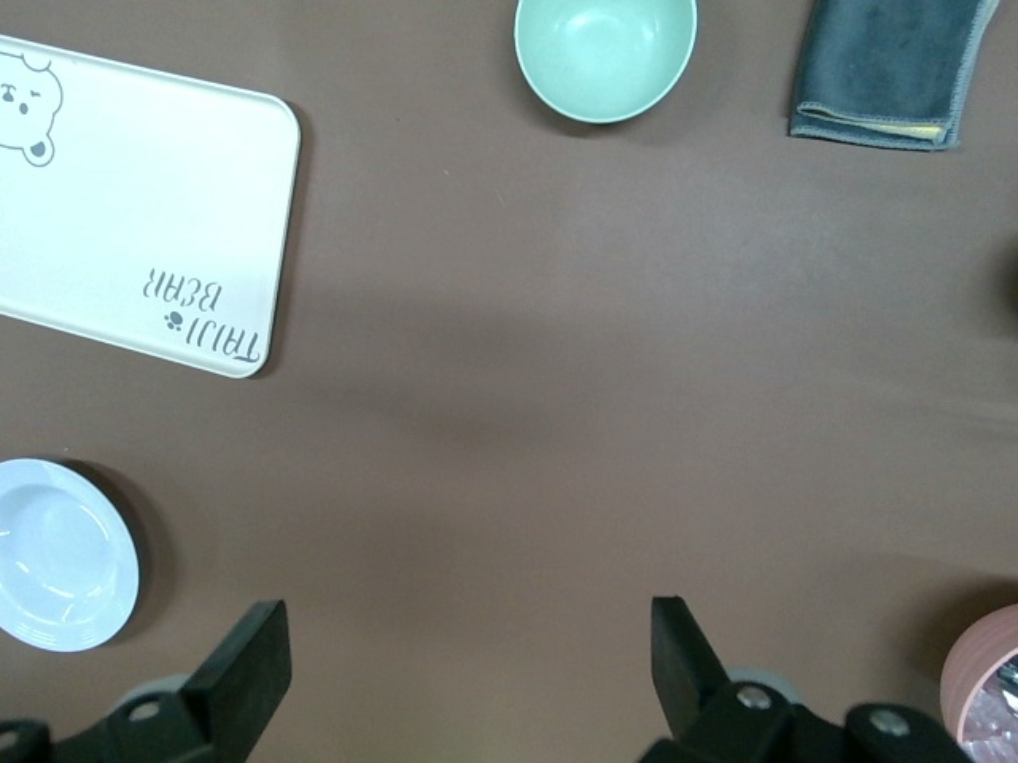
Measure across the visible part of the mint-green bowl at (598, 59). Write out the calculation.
Actual span: about 12.7 cm
Edge pixels: (519, 61), (687, 61)
Span in the image = 687 - 519 = 168 px
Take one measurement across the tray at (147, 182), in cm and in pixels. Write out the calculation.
Actual span: about 27.2 cm
Edge pixels: (101, 341), (161, 71)
Span in the image = sqrt((161 - 101)^2 + (341 - 71)^2) = 277 px
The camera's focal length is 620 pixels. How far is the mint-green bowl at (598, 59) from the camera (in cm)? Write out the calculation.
Depth = focal length * actual span / span in the image = 620 * 12.7 / 168 = 46.9 cm
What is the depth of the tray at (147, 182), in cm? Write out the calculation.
Depth = focal length * actual span / span in the image = 620 * 27.2 / 277 = 60.9 cm
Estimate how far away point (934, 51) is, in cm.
45.9
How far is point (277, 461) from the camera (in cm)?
62.5
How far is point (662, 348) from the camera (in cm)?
54.3
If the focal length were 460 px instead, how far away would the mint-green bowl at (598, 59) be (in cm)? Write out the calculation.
Depth = focal length * actual span / span in the image = 460 * 12.7 / 168 = 34.8 cm
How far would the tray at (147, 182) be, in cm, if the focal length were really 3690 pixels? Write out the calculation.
Depth = focal length * actual span / span in the image = 3690 * 27.2 / 277 = 362.3 cm
